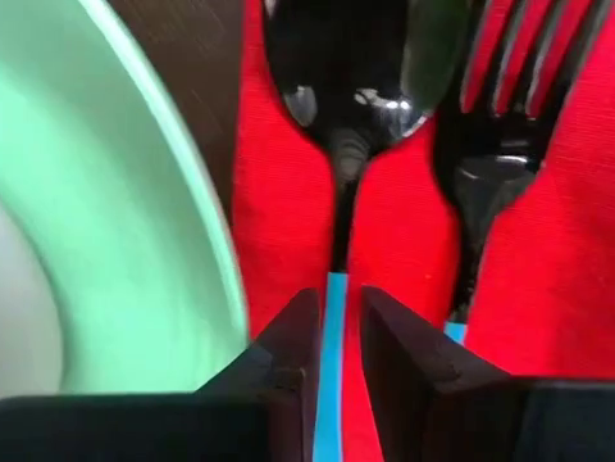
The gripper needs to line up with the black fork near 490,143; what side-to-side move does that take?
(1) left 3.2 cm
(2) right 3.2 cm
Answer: 2
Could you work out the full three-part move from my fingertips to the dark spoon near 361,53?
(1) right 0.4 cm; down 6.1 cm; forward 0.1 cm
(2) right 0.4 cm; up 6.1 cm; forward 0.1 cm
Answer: 2
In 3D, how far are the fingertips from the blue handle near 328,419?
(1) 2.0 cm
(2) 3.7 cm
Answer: 2
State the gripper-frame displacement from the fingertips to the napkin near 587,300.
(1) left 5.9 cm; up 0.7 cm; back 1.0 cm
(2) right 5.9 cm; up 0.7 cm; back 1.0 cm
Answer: 2
